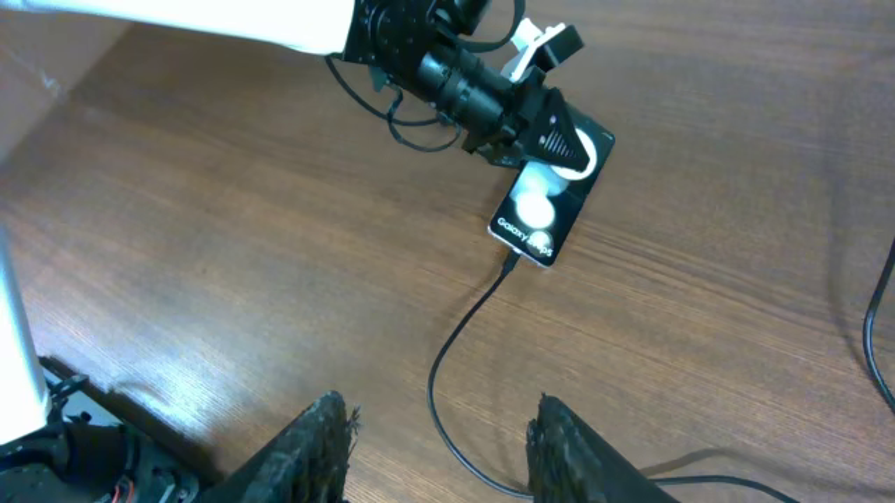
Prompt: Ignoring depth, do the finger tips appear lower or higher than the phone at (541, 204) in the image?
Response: lower

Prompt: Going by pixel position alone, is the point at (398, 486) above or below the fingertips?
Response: below

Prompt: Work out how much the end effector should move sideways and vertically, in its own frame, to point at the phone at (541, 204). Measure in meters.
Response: right: 0.092, down: 0.070

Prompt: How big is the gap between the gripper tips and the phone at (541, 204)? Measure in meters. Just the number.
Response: 0.365

